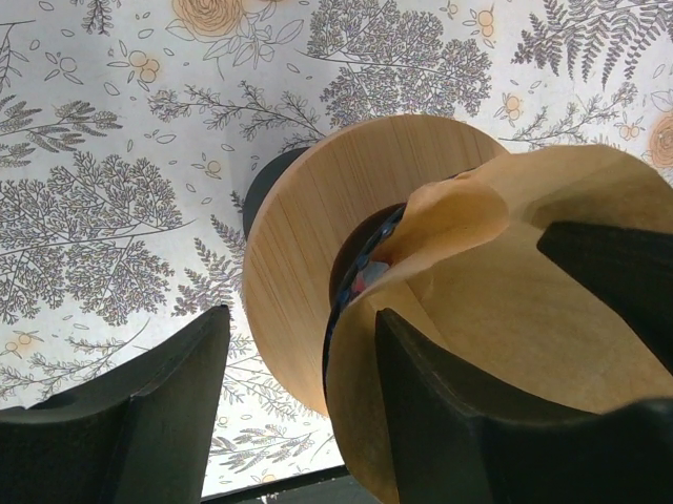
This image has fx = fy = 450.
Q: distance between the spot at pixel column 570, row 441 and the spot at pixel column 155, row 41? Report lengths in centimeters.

27.4 centimetres

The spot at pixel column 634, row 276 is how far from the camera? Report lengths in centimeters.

10.8 centimetres

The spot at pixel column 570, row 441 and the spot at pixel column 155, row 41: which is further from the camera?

The spot at pixel column 155, row 41

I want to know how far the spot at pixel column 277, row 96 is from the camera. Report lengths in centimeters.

27.5 centimetres

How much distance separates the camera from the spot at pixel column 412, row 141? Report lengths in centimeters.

15.3 centimetres

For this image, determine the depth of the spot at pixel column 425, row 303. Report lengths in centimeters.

15.9 centimetres

